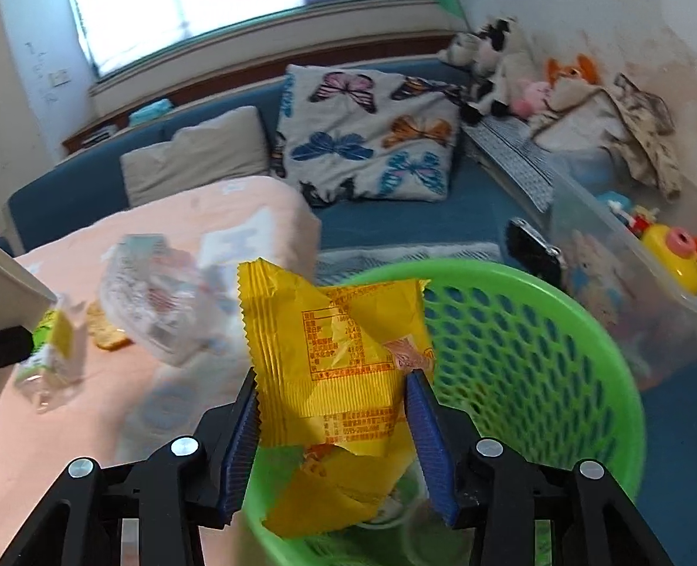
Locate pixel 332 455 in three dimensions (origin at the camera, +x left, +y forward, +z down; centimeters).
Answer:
(0.5, 12.0, 6.2)

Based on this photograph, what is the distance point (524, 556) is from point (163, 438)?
0.844 ft

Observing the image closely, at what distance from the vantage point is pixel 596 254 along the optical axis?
1.631 feet

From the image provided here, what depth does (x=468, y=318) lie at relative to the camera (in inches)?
12.31

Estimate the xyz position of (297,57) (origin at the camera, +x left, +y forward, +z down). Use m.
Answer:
(0.202, 1.267, -0.926)

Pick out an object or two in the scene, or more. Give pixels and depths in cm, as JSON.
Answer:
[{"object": "crinkled yellow snack wrapper", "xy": [331, 353], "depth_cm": 11.3}, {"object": "green basket", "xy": [537, 330], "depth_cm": 27.0}]

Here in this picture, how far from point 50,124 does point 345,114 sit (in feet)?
5.01

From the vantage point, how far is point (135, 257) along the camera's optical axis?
0.939 ft

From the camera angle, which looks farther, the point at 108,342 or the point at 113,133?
the point at 113,133

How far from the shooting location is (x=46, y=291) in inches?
5.83

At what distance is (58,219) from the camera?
1246 mm

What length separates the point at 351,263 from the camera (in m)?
0.85

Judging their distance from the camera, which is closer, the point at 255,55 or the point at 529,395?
the point at 529,395

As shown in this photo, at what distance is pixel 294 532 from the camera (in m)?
0.12

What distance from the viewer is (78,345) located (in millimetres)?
317

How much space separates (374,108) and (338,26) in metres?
0.92

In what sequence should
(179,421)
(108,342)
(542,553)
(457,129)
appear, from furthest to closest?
(457,129) → (108,342) → (179,421) → (542,553)

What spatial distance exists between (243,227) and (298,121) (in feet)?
2.51
